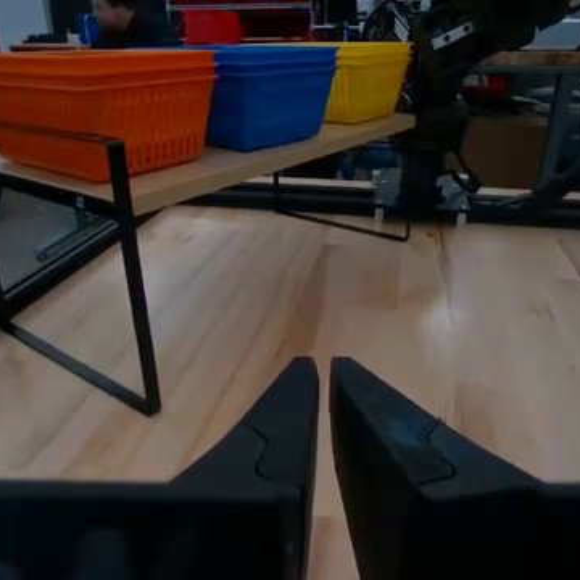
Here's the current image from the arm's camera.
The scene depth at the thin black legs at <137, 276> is 31.2 cm.
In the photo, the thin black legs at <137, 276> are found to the left of the gripper.
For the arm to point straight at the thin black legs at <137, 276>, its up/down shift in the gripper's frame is 4.1 cm down.
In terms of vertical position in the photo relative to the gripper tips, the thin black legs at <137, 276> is further up.
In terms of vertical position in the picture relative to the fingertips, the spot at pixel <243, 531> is further down.
